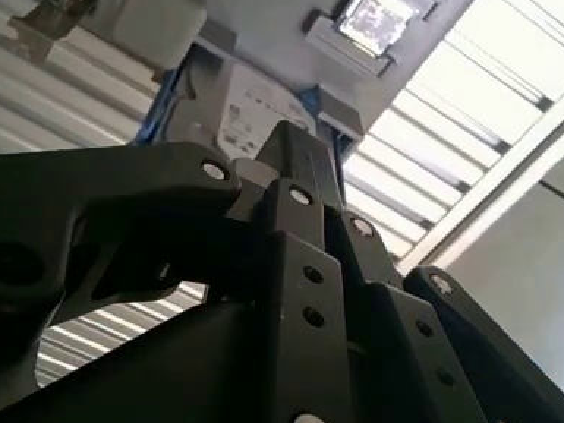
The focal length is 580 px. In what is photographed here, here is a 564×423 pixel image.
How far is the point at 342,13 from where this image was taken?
1.076 ft

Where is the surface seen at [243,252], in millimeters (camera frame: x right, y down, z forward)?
(-7, 8, 110)

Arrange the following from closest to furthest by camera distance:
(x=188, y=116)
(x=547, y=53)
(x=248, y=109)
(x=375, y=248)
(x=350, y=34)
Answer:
(x=375, y=248) < (x=188, y=116) < (x=248, y=109) < (x=350, y=34) < (x=547, y=53)

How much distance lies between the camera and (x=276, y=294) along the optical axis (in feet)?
0.274

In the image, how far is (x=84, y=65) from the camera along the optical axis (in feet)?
1.195

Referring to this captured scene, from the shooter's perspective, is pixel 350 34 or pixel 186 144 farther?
pixel 350 34

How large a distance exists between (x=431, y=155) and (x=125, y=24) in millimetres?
258

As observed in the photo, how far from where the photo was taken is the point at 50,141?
15.60 inches

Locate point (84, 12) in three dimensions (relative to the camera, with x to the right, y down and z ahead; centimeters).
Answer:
(-9.5, -9.6, 27.0)

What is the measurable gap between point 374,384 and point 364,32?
0.280 m

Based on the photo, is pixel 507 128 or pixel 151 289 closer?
pixel 151 289

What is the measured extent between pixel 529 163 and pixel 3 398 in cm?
40.1

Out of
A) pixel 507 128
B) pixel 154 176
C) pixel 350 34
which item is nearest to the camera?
pixel 154 176

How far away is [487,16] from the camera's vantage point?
346 mm

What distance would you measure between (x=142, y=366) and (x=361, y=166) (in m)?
0.349

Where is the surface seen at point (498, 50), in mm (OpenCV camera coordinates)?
(137, -102, 359)

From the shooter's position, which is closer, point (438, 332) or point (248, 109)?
point (438, 332)

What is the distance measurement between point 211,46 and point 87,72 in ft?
0.341

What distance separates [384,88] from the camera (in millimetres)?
364

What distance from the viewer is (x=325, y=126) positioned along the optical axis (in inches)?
13.82

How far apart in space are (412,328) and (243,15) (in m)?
0.285

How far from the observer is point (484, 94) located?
377 mm

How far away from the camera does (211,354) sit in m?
0.078
